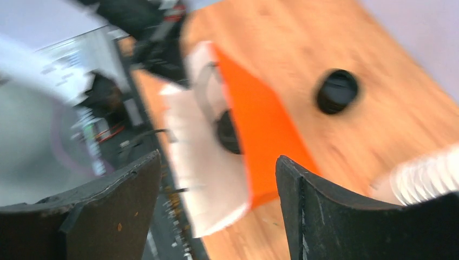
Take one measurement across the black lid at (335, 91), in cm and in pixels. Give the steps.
Actual size: about 8.0 cm
Edge pixels: (324, 79), (348, 105)
Size in pixels = sqrt((348 - 324)^2 + (105 - 79)^2) = 35 px
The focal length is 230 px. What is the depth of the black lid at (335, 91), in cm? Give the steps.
Depth = focal length * actual size / size in pixels = 230 * 8.0 / 35 = 52.6 cm
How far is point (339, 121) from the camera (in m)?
0.574
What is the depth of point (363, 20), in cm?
68.4
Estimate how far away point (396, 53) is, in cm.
63.9
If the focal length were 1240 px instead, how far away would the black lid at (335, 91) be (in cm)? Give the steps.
Depth = focal length * actual size / size in pixels = 1240 * 8.0 / 35 = 283.4 cm
